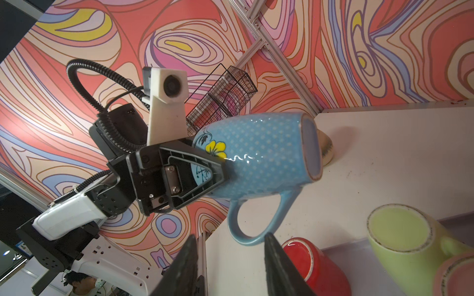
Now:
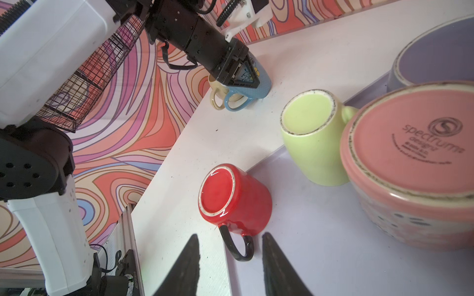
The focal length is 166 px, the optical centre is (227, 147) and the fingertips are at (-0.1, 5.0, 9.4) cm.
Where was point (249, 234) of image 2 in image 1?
out of view
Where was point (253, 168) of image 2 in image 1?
[331, 248]
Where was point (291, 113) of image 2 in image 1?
[380, 221]
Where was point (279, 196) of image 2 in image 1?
[360, 291]
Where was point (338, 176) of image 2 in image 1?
out of view
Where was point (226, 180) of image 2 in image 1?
[303, 256]
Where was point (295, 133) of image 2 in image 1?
[383, 245]
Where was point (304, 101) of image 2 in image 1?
[396, 215]
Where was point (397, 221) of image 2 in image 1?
out of view
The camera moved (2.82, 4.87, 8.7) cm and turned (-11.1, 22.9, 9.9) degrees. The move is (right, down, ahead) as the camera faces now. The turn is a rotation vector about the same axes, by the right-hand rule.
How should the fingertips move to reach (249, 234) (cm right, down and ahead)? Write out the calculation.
Match in image 1: out of view, so can't triangulate
Depth by eye ~ 24.9 cm
Right of the camera ~ 3.3 cm
Down from the camera ~ 12.3 cm
From the fingertips = (right, down, depth) - fingertips = (3.3, 12.3, 24.9) - (-0.1, 5.0, 9.4) = (3.4, 7.3, 15.5) cm
Would the fingertips close on that exact spot? no
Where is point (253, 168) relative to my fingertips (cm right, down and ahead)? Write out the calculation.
Match in image 1: (331, 248)
Lens distortion: small, but non-square pixels can throw off triangulation
Depth by eye ~ 31.0 cm
Right of the camera ~ 4.8 cm
Down from the camera ~ 3.7 cm
From the fingertips = (right, down, depth) - fingertips = (4.8, 3.7, 31.0) - (-0.1, 5.0, 9.4) = (4.9, -1.3, 21.6) cm
Would the fingertips close on that exact spot? no
